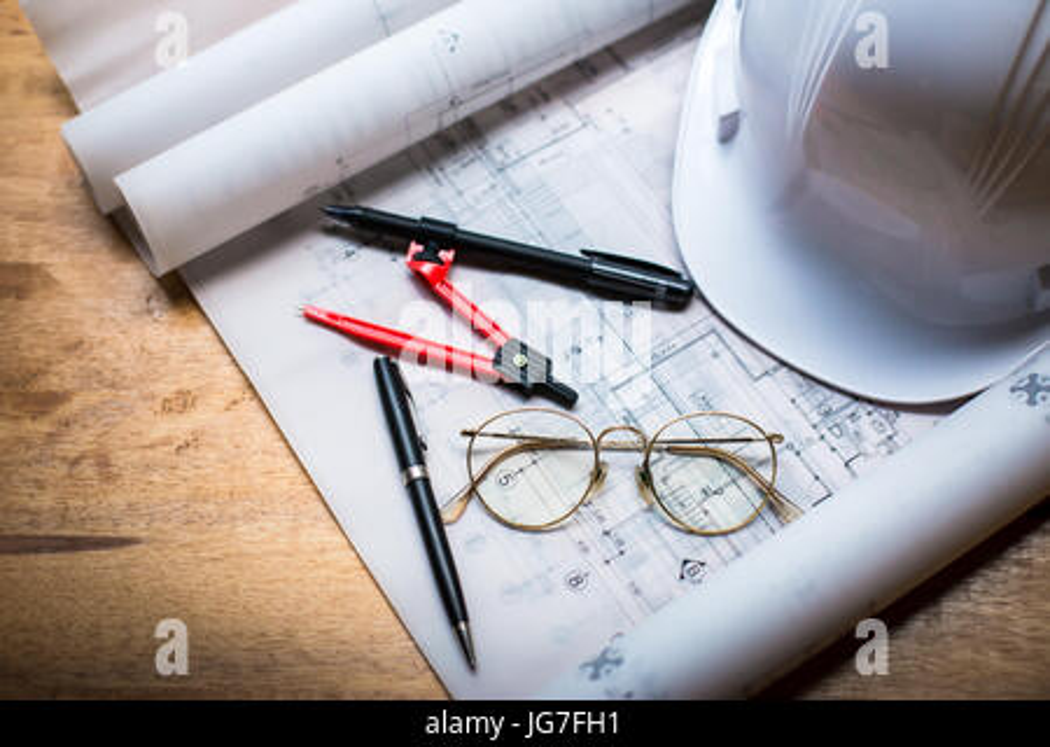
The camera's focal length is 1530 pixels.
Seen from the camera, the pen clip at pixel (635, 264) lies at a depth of 24.5 inches.
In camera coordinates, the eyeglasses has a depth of 23.5 inches.
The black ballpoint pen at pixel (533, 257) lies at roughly 24.6 inches from the camera.
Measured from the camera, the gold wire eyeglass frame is 23.4 inches away.
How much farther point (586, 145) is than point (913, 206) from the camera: 3.9 inches.
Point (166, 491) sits 23.4 inches from the camera.
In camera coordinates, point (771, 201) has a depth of 24.1 inches.
